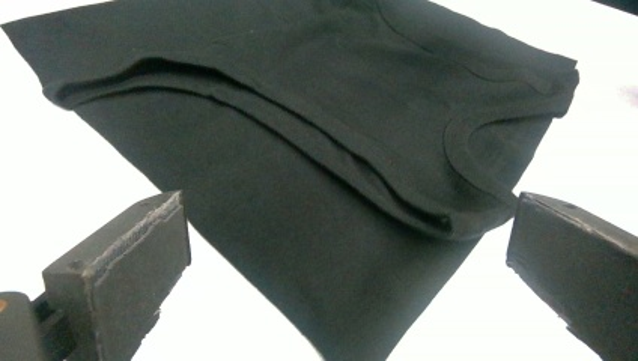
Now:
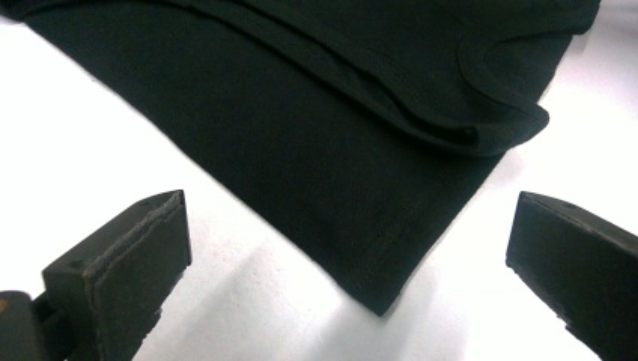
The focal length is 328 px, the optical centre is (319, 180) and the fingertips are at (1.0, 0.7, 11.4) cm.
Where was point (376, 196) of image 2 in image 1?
[363, 274]
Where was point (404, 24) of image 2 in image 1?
[396, 110]
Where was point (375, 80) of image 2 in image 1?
[367, 163]
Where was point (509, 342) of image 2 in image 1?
out of view
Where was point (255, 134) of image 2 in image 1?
[258, 213]
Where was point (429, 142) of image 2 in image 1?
[412, 225]
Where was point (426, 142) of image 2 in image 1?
[409, 225]
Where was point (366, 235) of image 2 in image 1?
[352, 312]
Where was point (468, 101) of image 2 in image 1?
[451, 183]
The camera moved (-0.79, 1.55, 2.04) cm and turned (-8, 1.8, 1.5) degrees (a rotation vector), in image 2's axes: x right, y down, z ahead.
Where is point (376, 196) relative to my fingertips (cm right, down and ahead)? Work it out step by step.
Same point in image 1: (363, 274)
Lens distortion: small
Without the rotation = (363, 274) rotated by (8, -1.8, -1.5) degrees = (353, 225)
Shift in y = 225 - 196 = 29 px
Pixels from centre = 225 - 180 = 45 px
Depth = (focal length * move down - pixels from centre * move ahead) / shift = (328 * 1.55 - 45 * 2.04) / 29 = (508.4 - 91.8) / 29 = 416.6 / 29 = 14.4 cm
Right of the camera = (x - centre x) * depth / focal length = (376 - 319) * 14.4 / 328 = 2.5 cm
Down from the camera = (y - centre y) * depth / focal length = (196 - 180) * 14.4 / 328 = 0.7 cm
From the fingertips = (right, down, depth) - fingertips = (2.5, 0.7, 14.4) - (1.0, 0.7, 11.4) = (1.5, 0.0, 3.0) cm
If I closed now, would that point be between the fingertips? no
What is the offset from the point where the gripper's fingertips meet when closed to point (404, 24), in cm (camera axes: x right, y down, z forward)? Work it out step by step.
Same point in image 1: (396, 110)
Lens distortion: small
Without the rotation = (396, 110) rotated by (8, -1.8, -1.5) degrees = (386, 59)
Shift in y = 59 - 24 = 35 px
Pixels from centre = 59 - 180 = -121 px
Depth = (focal length * move down - pixels from centre * move ahead) / shift = (328 * 1.55 - (-121) * 2.04) / 35 = (508.4 - (-246.84)) / 35 = 755.24 / 35 = 21.6 cm
Right of the camera = (x - centre x) * depth / focal length = (404 - 319) * 21.6 / 328 = 5.6 cm
Down from the camera = (y - centre y) * depth / focal length = (24 - 180) * 21.6 / 328 = -10.3 cm
From the fingertips = (right, down, depth) - fingertips = (5.6, -10.3, 21.6) - (1.0, 0.7, 11.4) = (4.6, -11.0, 10.2) cm
If I closed now, would that point be between the fingertips? no
